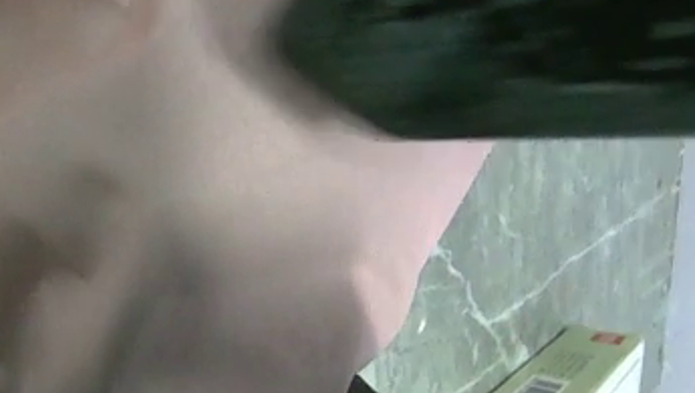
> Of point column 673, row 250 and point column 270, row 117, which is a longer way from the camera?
Point column 673, row 250
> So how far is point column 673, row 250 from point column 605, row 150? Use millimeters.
~218 mm
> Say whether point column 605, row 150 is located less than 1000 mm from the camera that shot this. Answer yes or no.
Yes
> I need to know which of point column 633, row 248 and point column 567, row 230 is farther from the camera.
Point column 633, row 248
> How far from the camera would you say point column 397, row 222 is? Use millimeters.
~86 mm
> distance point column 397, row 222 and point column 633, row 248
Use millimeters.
~465 mm
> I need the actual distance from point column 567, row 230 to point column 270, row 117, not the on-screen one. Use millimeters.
~351 mm
